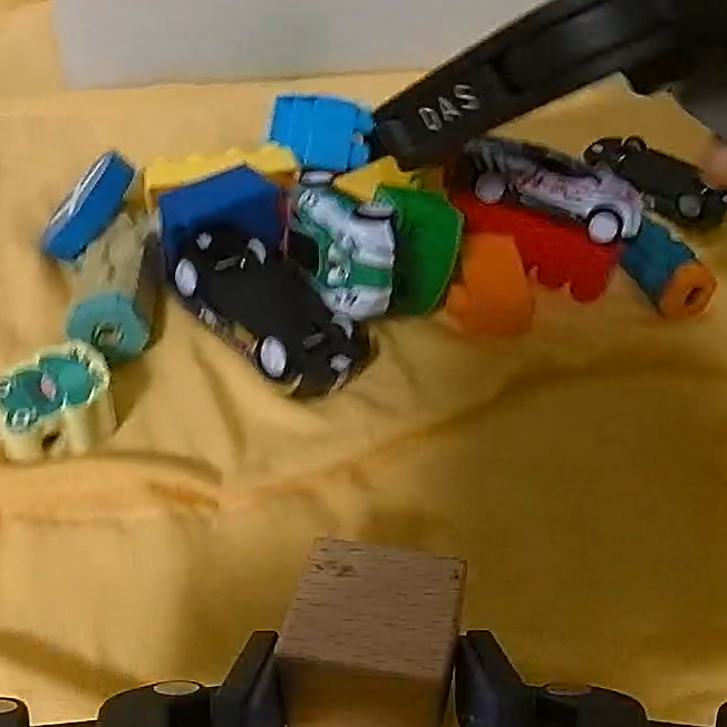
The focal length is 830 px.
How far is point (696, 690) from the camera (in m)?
0.17
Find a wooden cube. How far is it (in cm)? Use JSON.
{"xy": [369, 649], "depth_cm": 13.0}
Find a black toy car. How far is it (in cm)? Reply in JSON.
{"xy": [267, 309], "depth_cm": 22.3}
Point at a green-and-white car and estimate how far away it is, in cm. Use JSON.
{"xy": [350, 242], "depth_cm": 21.5}
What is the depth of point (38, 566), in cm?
18.1
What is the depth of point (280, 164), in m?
0.25
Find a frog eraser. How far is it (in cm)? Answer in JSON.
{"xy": [51, 400], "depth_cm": 19.5}
